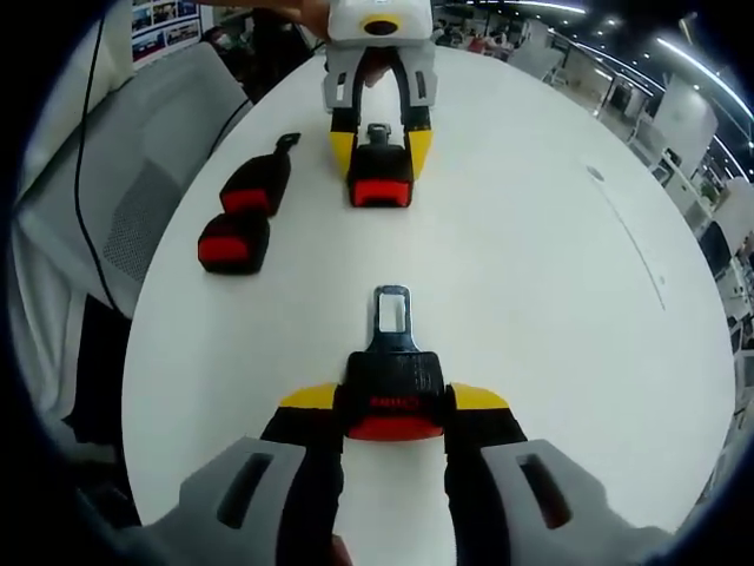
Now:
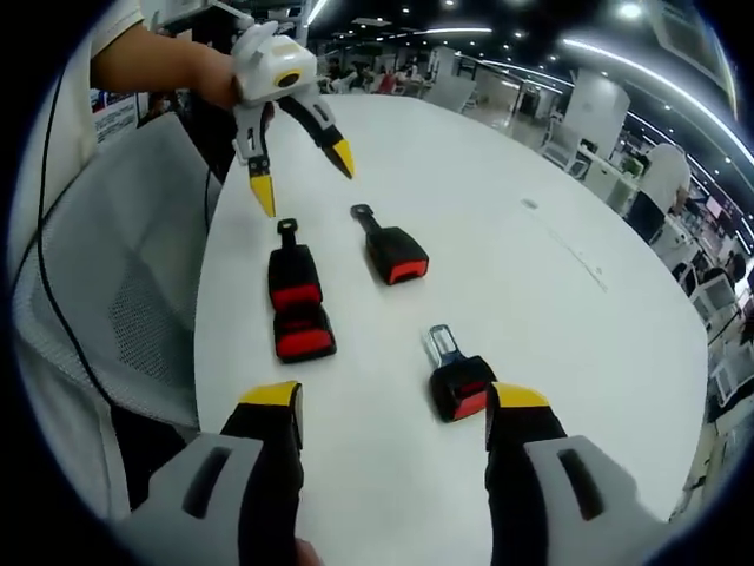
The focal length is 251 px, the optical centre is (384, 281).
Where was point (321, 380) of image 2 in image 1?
[231, 298]
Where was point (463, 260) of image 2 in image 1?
[482, 202]
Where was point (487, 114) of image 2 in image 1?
[577, 98]
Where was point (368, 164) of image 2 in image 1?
hidden
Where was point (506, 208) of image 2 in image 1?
[565, 169]
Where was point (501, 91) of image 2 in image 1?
[593, 78]
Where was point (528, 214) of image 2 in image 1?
[592, 182]
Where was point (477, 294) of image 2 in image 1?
[483, 247]
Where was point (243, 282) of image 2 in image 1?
hidden
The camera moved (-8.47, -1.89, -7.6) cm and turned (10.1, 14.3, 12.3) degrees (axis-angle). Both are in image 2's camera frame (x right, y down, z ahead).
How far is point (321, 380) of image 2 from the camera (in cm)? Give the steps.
Same point in image 1: (231, 298)
Lens distortion: too large to triangulate
Depth by eye ≈ 19.6 cm
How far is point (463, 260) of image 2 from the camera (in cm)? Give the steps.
Same point in image 1: (482, 202)
Lens distortion: too large to triangulate
Depth by eye ≈ 32.7 cm
